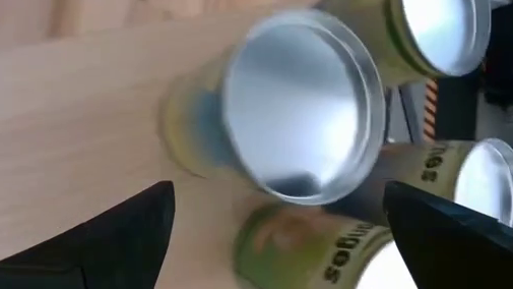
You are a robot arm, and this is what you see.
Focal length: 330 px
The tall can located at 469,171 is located 109 millimeters from the end effector's fingertips.
